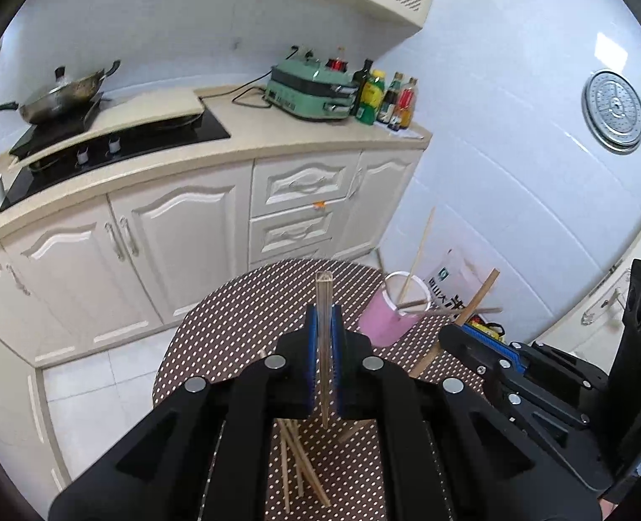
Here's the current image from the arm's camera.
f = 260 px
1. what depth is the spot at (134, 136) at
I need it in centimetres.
51.9
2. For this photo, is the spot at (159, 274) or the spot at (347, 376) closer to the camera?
spot at (347, 376)
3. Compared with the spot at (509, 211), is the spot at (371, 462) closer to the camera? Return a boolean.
true
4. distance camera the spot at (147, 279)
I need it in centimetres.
69.8
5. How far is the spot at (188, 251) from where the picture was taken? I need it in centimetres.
73.1
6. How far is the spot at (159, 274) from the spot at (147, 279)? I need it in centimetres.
4.7
